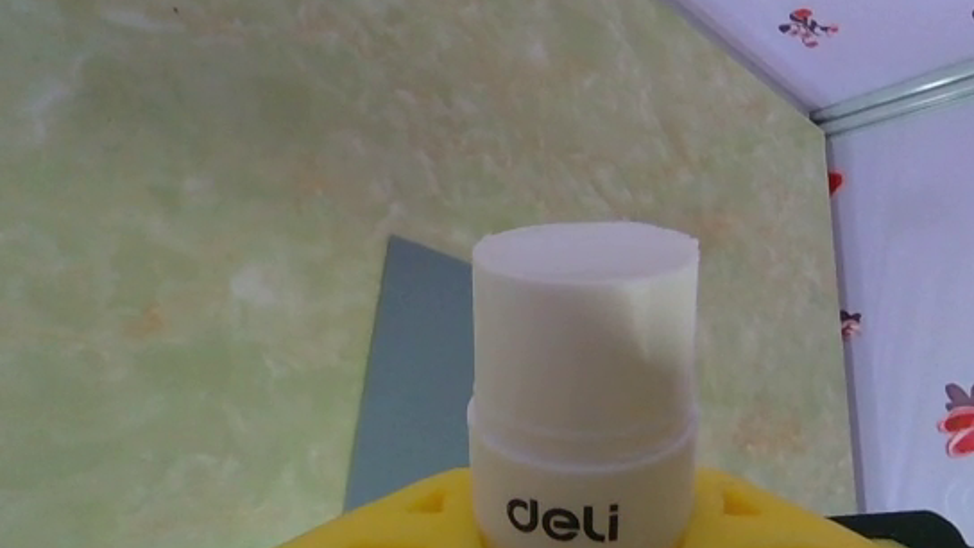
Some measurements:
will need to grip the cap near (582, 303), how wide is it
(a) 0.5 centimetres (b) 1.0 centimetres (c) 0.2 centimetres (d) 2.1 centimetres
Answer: (d) 2.1 centimetres
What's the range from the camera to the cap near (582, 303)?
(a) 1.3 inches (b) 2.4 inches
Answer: (b) 2.4 inches
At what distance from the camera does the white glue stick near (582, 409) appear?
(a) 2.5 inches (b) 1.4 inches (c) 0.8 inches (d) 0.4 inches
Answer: (a) 2.5 inches
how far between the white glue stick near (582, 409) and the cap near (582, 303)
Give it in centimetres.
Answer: 1.0 centimetres
